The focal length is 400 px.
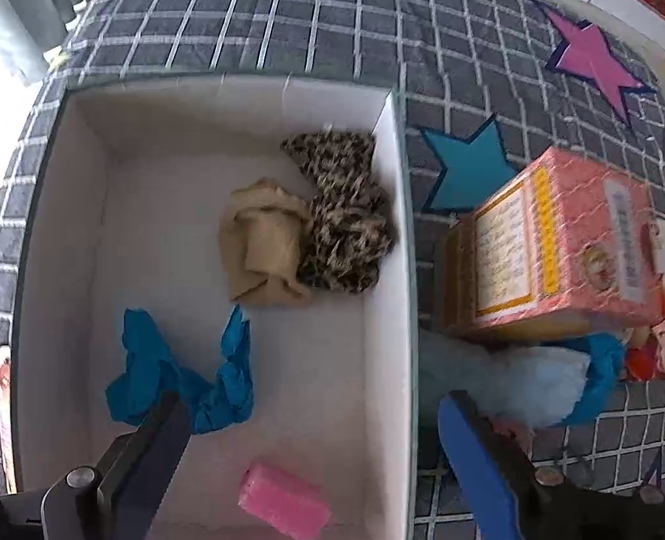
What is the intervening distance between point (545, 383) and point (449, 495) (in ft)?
0.381

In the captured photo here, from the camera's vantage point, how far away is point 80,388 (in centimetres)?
21.8

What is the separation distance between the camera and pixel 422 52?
344mm

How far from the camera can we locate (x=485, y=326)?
0.208 meters

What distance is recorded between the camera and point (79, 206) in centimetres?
21.8

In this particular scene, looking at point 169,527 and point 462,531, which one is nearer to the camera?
point 169,527

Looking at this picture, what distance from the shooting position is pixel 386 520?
7.49 inches

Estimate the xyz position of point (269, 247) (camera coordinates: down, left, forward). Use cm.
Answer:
(-1.4, 3.8, 24.1)

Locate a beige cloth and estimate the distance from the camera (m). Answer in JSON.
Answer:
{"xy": [263, 247], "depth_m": 0.242}

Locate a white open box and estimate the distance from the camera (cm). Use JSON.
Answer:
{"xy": [395, 305], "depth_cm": 20.6}

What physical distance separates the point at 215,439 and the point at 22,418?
0.423 ft

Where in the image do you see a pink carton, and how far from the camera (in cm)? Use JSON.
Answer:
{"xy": [556, 247], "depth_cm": 15.2}

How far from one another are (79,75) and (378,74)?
0.918 ft

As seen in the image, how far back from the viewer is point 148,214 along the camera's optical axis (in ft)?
0.866

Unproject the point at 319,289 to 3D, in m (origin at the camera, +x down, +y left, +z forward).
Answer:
(0.014, 0.009, 0.272)

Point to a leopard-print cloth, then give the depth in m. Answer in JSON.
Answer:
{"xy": [344, 215], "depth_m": 0.208}

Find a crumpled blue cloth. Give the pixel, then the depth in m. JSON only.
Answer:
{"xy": [182, 376], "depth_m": 0.208}

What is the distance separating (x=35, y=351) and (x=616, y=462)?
47.8 cm

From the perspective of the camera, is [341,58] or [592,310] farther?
[341,58]

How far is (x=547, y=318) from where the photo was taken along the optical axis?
16.8cm

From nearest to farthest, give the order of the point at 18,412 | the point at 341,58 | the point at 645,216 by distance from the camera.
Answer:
1. the point at 18,412
2. the point at 645,216
3. the point at 341,58

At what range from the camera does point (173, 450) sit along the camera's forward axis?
0.091m

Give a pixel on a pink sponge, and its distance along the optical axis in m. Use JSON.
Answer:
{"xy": [286, 502], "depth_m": 0.193}
